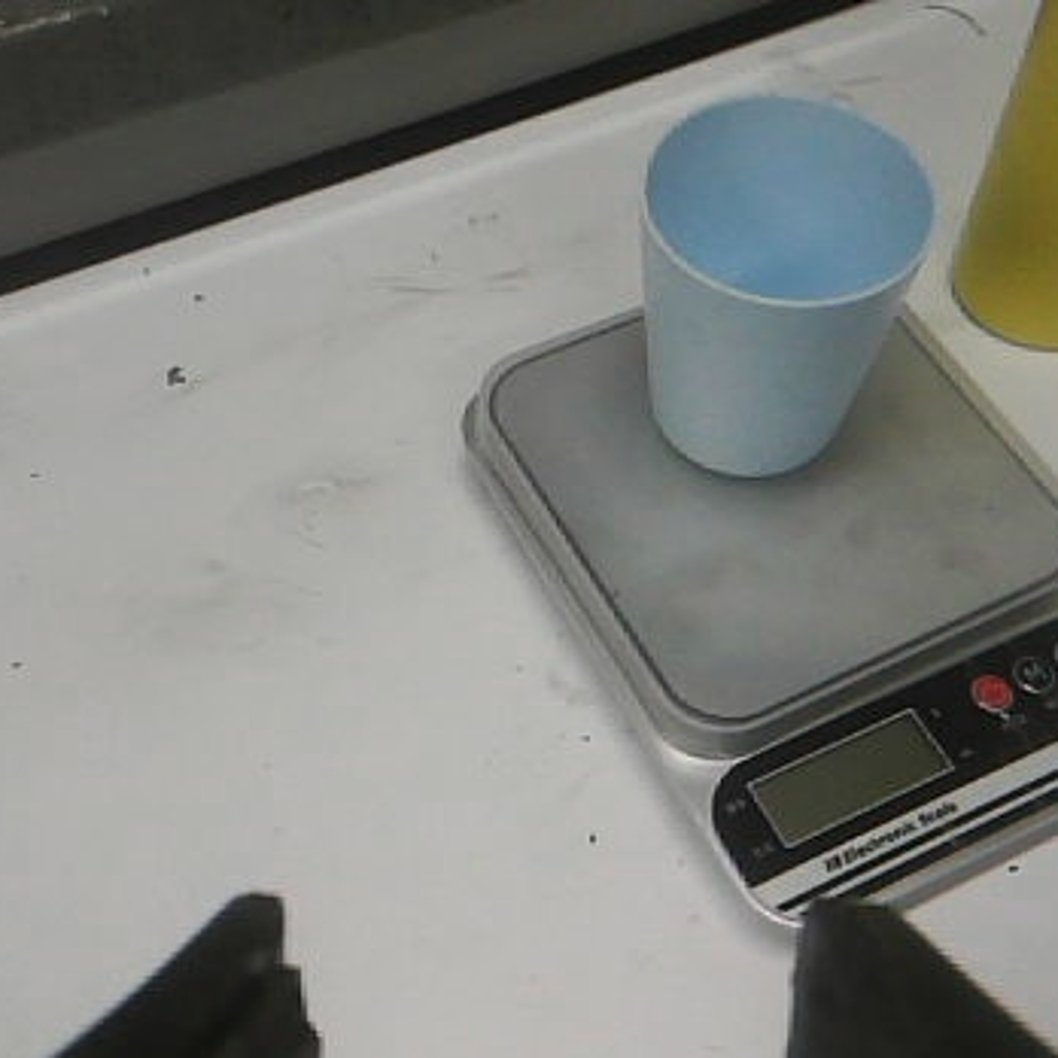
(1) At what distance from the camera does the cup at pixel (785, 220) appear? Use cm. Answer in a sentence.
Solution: That's 41.9 cm.
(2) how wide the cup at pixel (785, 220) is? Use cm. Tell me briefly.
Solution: Maybe 6.6 cm.
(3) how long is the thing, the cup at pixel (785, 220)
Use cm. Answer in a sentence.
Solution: That's around 9.8 cm.
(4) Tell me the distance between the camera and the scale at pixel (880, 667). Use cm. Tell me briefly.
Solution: Close to 40.6 cm.
